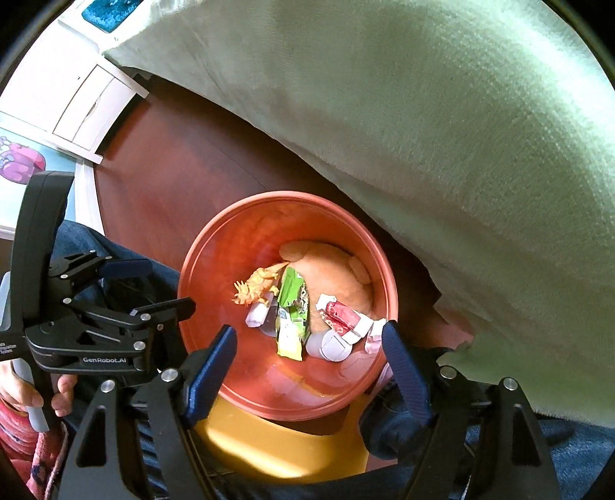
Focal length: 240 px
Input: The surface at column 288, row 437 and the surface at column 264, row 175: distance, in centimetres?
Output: My estimate is 55.6 centimetres.
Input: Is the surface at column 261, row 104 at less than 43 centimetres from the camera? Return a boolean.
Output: true
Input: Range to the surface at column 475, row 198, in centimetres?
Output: 7.8 centimetres or so.
